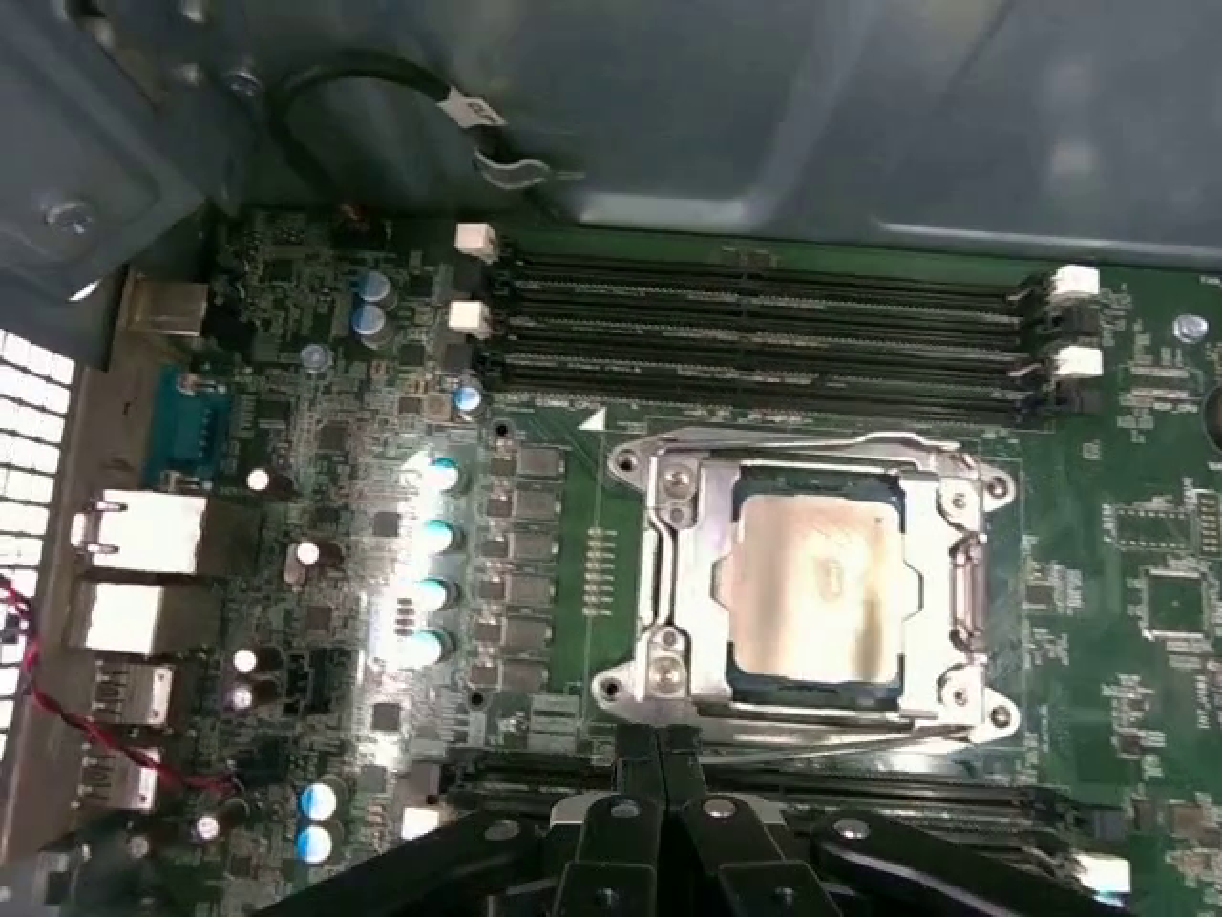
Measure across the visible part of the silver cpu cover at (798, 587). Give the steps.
Actual span ≈ 8.3 cm
Edge pixels: (641, 583), (985, 593)
Apparent span = √((985 - 641)² + (593 - 583)²) = 344 px
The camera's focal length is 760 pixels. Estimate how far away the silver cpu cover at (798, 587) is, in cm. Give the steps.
Distance from the camera = focal length · actual span / apparent span = 760 · 8.3 / 344 = 18.3 cm
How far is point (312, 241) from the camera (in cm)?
20.0
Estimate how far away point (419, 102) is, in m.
0.157
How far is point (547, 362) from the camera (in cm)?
19.4
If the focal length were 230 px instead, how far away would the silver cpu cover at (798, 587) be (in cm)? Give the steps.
Distance from the camera = focal length · actual span / apparent span = 230 · 8.3 / 344 = 5.5 cm
